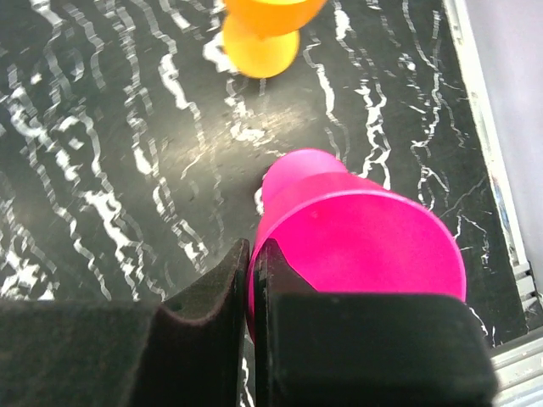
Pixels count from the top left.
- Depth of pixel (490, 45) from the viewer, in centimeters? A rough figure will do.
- 34 cm.
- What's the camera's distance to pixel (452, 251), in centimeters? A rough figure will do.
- 12 cm.
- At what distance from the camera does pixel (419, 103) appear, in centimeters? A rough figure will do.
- 35 cm.
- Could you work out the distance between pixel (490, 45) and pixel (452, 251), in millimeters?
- 324 mm.
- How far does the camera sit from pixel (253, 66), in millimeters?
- 325 mm.
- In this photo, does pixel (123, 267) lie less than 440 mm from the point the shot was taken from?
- Yes.
